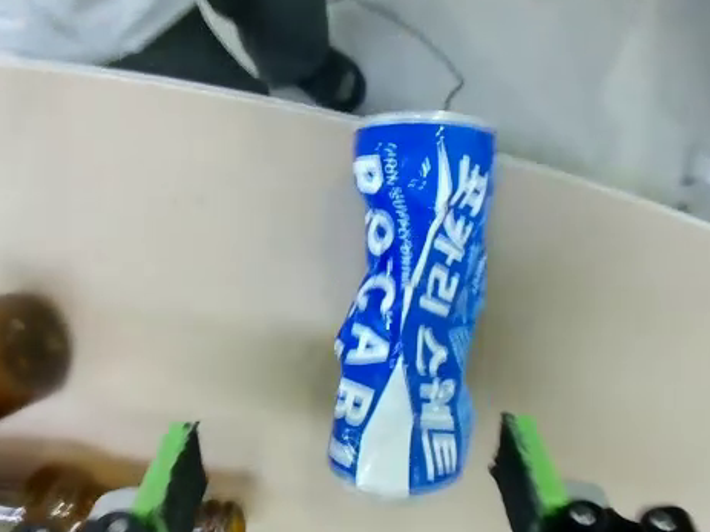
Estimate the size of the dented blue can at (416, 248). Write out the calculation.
Real size ≈ 12.9 cm
Opposite edges: (393, 495), (429, 114)
Size in pixels = √((429 − 393)² + (495 − 114)²) = 383 px
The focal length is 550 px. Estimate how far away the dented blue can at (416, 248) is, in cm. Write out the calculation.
Depth = focal length × real size ÷ size in pixels = 550 × 12.9 ÷ 383 = 18.5 cm
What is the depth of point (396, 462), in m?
0.180
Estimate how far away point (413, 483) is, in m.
0.179
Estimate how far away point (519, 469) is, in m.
0.118
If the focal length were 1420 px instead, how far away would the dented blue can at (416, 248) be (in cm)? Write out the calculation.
Depth = focal length × real size ÷ size in pixels = 1420 × 12.9 ÷ 383 = 47.8 cm
